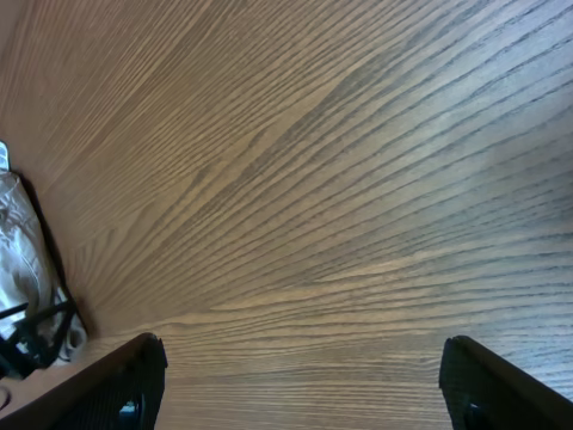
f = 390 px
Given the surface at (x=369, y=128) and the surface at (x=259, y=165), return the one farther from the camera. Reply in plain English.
Ranking the surface at (x=369, y=128) and the surface at (x=259, y=165) by depth, the farther comes out as the surface at (x=259, y=165).

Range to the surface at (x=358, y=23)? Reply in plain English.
The camera is separated from the surface at (x=358, y=23) by 22.4 centimetres.

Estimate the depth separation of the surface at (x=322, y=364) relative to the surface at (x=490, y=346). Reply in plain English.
With the surface at (x=490, y=346) set to zero depth, the surface at (x=322, y=364) sits at 8.7 centimetres.

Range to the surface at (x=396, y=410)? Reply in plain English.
Relative to the camera, the surface at (x=396, y=410) sits at a depth of 28.8 centimetres.

